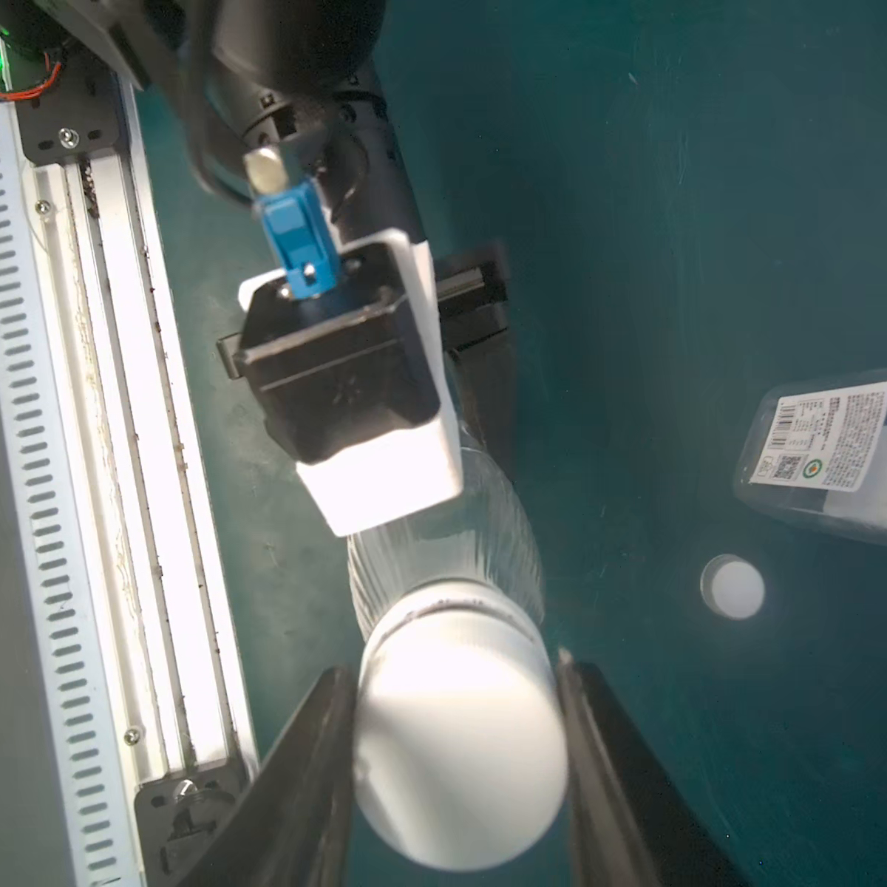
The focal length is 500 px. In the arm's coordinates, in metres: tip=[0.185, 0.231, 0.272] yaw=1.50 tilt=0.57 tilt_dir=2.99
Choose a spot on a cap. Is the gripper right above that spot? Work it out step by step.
Cap: at (460, 757)
Where the gripper would land: (467, 703)
Offset right in the image ~ -0.003 m
Offset up in the image ~ -0.004 m
Image right, in the arm's axes = (cos(yaw), sin(yaw)) = (cos(1.50), sin(1.50)) = (0.071, 0.997)
Image up, in the arm's axes = (-sin(yaw), cos(yaw)) = (-0.997, 0.071)
Move = offset right * image right + offset up * image up = -0.003 * (0.071, 0.997) + (-0.004) * (-0.997, 0.071) = (0.004, -0.003) m
Goal = tip + move = (0.185, 0.231) + (0.004, -0.003) = (0.189, 0.228) m
Length of the move = sqrt(0.004**2 + (-0.003)**2) = 0.005 m
Lined up (within 0.02 m)? 0.005 < 0.02, so yes
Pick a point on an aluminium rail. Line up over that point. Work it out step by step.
Aluminium rail: at (98, 429)
Where the gripper would land: (467, 703)
Offset right in the image ~ -0.239 m
Offset up in the image ~ 0.068 m
Image right, in the arm's axes = (cos(yaw), sin(yaw)) = (cos(1.50), sin(1.50)) = (0.071, 0.997)
Image up, in the arm's axes = (-sin(yaw), cos(yaw)) = (-0.997, 0.071)
Move = offset right * image right + offset up * image up = -0.239 * (0.071, 0.997) + 0.068 * (-0.997, 0.071) = (-0.085, -0.233) m
Goal = tip + move = (0.185, 0.231) + (-0.085, -0.233) = (0.100, -0.002) m
Length of the move = sqrt((-0.085)**2 + (-0.233)**2) = 0.248 m
Lined up to begin with (within 0.02 m)? 0.248 >= 0.02, so no
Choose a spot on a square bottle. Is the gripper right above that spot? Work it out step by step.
Square bottle: at (882, 462)
Where the gripper would land: (467, 703)
Offset right in the image ~ 0.225 m
Offset up in the image ~ 0.047 m
Image right, in the arm's axes = (cos(yaw), sin(yaw)) = (cos(1.50), sin(1.50)) = (0.071, 0.997)
Image up, in the arm's axes = (-sin(yaw), cos(yaw)) = (-0.997, 0.071)
Move = offset right * image right + offset up * image up = 0.225 * (0.071, 0.997) + 0.047 * (-0.997, 0.071) = (-0.031, 0.228) m
Goal = tip + move = (0.185, 0.231) + (-0.031, 0.228) = (0.154, 0.459) m
Length of the move = sqrt((-0.031)**2 + 0.228**2) = 0.230 m
Lined up (within 0.02 m)? 0.230 >= 0.02, so no
